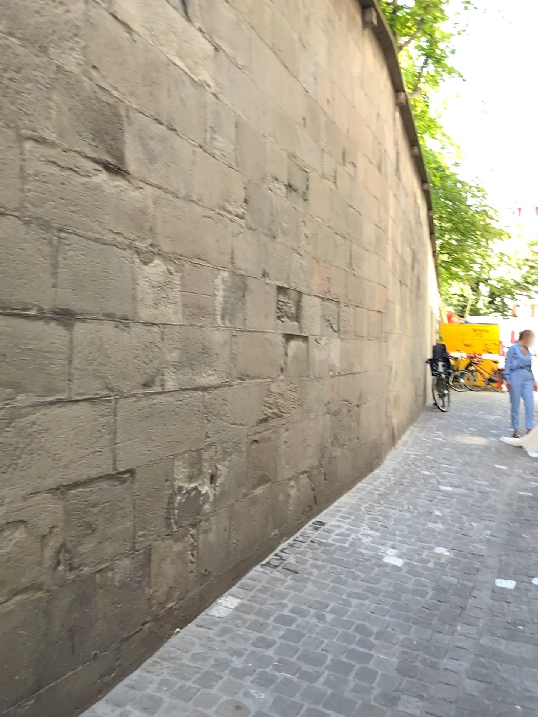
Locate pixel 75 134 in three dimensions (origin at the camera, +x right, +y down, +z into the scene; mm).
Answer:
(-693, -791, 2127)

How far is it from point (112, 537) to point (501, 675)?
168 centimetres

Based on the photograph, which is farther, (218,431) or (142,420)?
(218,431)

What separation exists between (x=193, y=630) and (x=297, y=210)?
2.75 m

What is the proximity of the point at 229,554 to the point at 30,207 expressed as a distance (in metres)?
2.11

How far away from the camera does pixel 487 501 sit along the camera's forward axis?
4.95m

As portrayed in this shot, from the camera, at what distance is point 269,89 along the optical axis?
3.71 meters

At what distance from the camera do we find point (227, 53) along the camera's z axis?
125 inches

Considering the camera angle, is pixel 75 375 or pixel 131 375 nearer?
pixel 75 375

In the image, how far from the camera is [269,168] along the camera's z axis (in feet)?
12.1

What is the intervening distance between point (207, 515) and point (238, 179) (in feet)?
5.90

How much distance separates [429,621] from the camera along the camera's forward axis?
2889mm

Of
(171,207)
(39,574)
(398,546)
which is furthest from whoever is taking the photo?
(398,546)

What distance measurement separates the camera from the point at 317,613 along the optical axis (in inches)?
115

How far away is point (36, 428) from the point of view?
198 cm

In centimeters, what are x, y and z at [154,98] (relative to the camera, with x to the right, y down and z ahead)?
(-49, -110, 255)

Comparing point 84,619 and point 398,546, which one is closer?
point 84,619

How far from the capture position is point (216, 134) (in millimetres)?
3057

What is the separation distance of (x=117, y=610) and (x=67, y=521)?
1.61ft

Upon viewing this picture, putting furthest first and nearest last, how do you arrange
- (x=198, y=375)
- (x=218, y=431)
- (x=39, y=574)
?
(x=218, y=431) > (x=198, y=375) > (x=39, y=574)

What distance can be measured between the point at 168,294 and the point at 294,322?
1.57 metres

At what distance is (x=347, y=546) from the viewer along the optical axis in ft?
12.5

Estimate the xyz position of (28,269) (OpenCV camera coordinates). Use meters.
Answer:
(-0.79, -0.28, 1.94)
